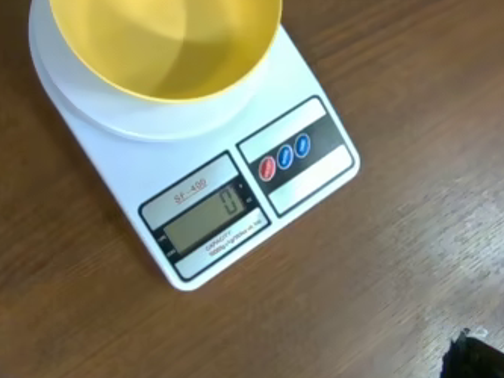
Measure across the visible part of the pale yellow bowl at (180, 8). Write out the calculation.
Real span ≈ 11.8 cm
Edges: (52, 8), (280, 8)
Apparent span = 280 - 52 = 228 px
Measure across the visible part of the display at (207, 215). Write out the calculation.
Real span ≈ 5.0 cm
Edges: (171, 240), (238, 195)
Apparent span = √((238 - 171)² + (240 - 195)²) = 81 px
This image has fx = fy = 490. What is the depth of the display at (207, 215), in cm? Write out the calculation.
Depth = focal length × real span / apparent span = 490 × 5.0 / 81 = 30.2 cm
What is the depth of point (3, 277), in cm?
29.5
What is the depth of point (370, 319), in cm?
34.2
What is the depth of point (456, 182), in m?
0.370
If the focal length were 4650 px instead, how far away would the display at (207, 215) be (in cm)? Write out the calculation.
Depth = focal length × real span / apparent span = 4650 × 5.0 / 81 = 287.0 cm
